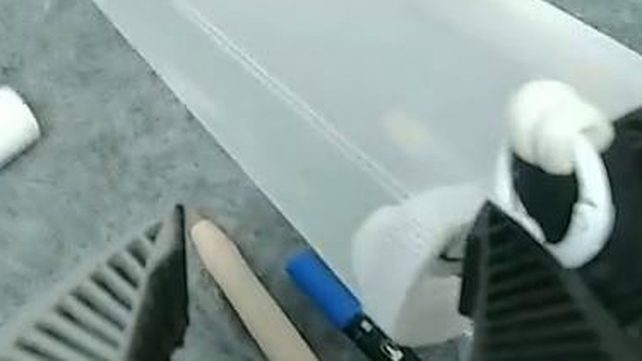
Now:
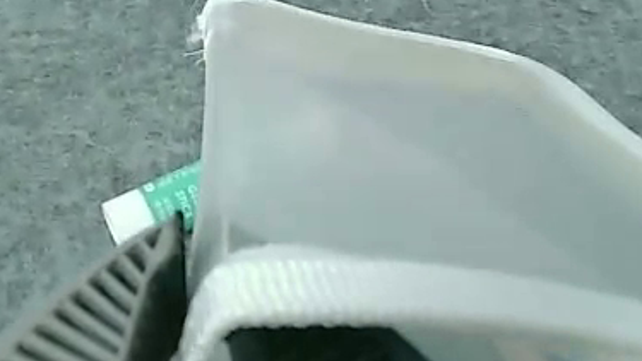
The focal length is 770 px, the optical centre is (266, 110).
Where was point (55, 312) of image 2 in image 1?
on the gripper
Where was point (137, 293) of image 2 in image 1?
on the gripper
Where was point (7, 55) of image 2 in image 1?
out of view
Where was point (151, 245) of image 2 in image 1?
on the gripper
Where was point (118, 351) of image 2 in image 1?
on the gripper
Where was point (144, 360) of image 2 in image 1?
on the gripper
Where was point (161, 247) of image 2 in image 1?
on the gripper
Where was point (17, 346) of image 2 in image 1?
on the gripper
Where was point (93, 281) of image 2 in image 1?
on the gripper
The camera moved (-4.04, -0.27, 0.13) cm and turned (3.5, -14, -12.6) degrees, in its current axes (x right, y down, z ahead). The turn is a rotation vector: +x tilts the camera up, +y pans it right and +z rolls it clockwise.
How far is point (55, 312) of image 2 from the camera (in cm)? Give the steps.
Match in image 1: it moves with the camera, so can't triangulate
Depth by eye ≈ 9.8 cm
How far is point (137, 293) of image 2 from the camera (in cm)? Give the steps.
Match in image 1: it moves with the camera, so can't triangulate
Depth by eye ≈ 10.3 cm
